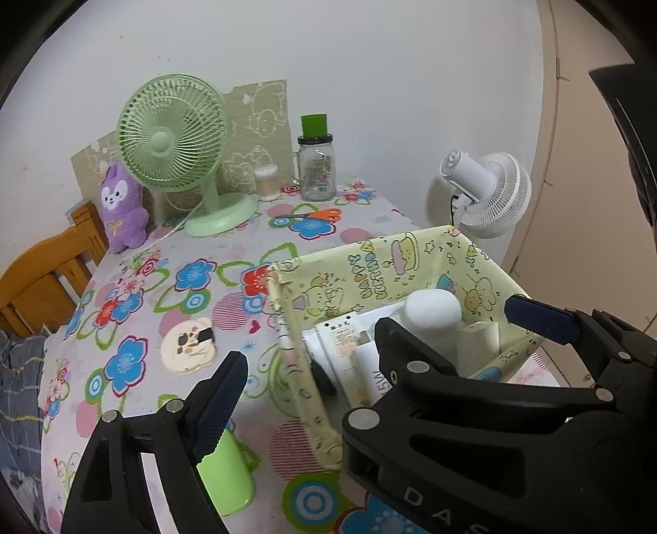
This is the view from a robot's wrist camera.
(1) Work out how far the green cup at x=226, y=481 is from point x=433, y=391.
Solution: Approx. 19.8 cm
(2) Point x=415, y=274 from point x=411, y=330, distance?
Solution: Approx. 7.2 cm
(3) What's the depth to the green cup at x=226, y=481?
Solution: Approx. 15.1 cm
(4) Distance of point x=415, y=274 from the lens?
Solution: Approx. 25.9 cm
